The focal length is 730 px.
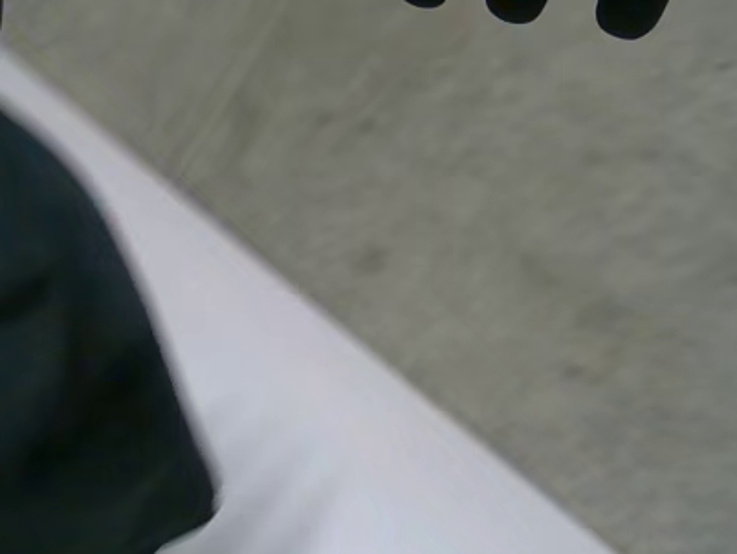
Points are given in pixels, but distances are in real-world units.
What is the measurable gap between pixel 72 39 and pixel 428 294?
44.9 cm

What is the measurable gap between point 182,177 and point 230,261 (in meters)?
0.122

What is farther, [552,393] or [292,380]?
[552,393]

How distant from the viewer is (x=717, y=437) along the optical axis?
0.633 m

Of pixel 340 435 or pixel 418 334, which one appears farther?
pixel 418 334

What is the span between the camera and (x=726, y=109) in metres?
0.587

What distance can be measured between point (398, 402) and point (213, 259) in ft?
0.675

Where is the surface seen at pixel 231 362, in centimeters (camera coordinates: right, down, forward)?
(-9.7, 6.0, 50.7)

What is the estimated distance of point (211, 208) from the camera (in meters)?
0.712

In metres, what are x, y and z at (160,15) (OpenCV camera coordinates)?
(-0.205, -0.258, 0.689)

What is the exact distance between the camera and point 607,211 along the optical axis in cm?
62.2

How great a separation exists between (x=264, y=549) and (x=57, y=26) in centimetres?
59.6

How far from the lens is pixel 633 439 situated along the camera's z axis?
2.135ft

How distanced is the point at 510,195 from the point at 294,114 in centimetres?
21.1

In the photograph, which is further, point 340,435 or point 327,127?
point 327,127

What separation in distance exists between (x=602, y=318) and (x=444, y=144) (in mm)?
201

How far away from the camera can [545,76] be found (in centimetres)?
61.4

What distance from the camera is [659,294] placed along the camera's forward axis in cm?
62.4

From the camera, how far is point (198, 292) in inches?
22.12

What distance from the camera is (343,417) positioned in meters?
0.548

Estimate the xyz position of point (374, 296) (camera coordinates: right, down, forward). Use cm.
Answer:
(0.5, 1.8, 68.6)
